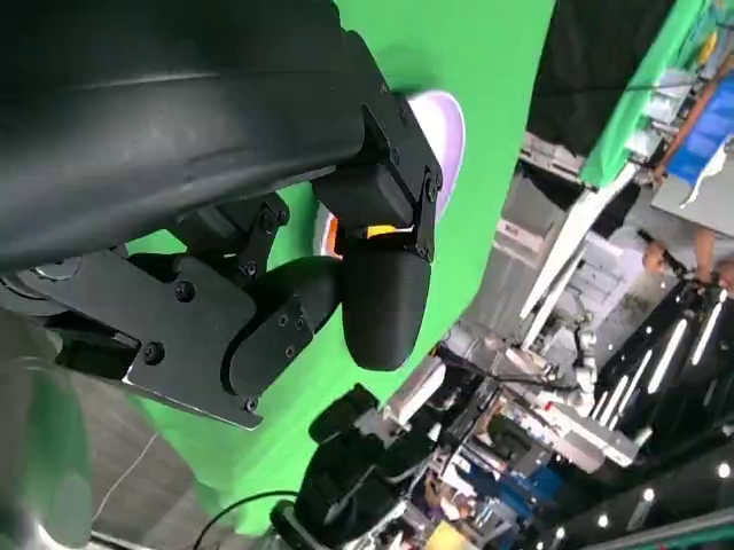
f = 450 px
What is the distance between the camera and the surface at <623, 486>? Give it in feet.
I'd estimate 14.9 feet.
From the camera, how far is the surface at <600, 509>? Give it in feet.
Somewhere near 14.6 feet.
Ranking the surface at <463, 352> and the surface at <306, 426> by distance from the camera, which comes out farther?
The surface at <463, 352>, it's more distant.
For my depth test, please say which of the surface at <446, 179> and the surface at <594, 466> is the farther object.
My answer is the surface at <594, 466>.
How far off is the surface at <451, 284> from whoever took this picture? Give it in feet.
I'd estimate 2.5 feet.
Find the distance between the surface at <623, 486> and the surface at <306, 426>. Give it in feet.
Around 16.9 feet, point to point.
